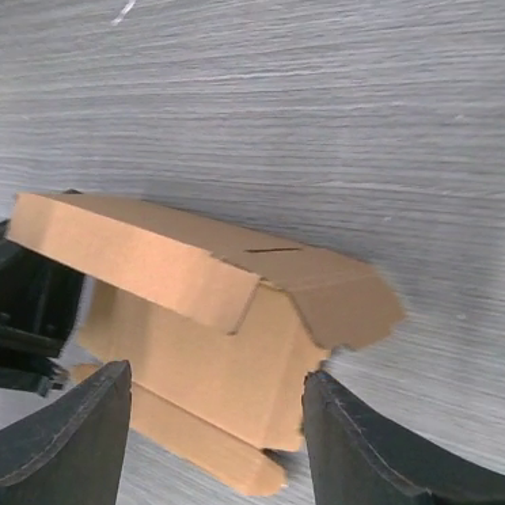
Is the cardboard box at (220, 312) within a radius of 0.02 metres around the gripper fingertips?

no

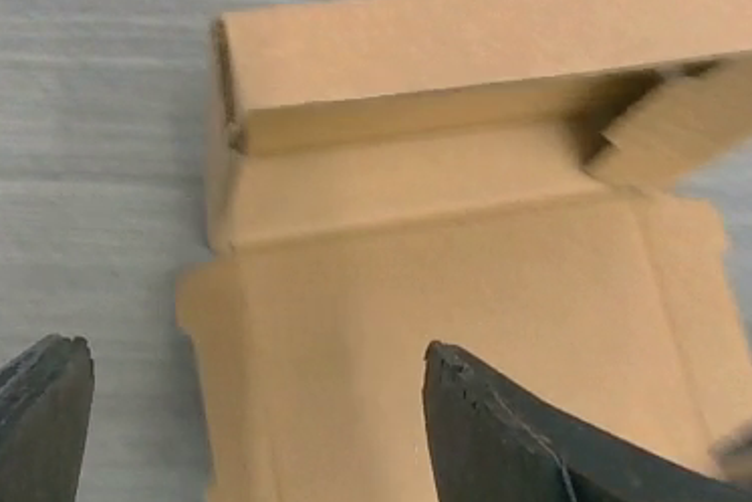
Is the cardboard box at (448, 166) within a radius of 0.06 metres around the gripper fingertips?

no

